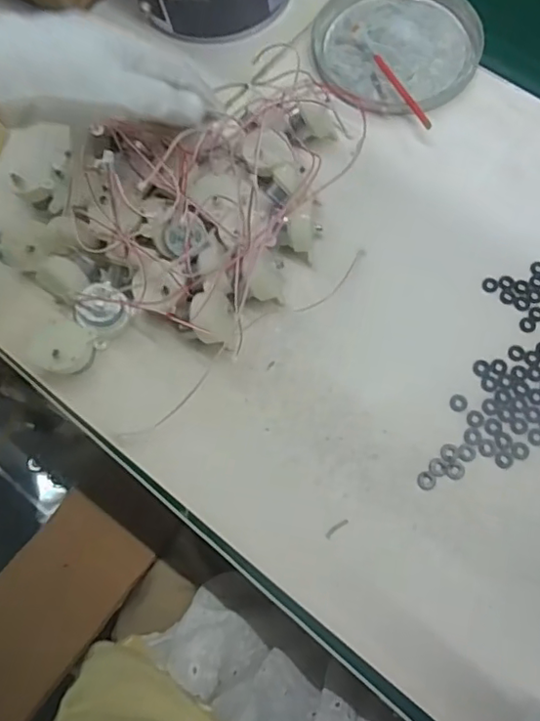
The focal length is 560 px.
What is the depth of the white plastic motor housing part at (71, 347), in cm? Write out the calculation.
Edges: (79, 325), (43, 372)
Actual size ≈ 3.6 cm
Apparent size = √((79 − 43)² + (372 − 325)²) = 59 px
Depth = focal length × actual size ÷ apparent size = 560 × 3.6 ÷ 59 = 34.2 cm
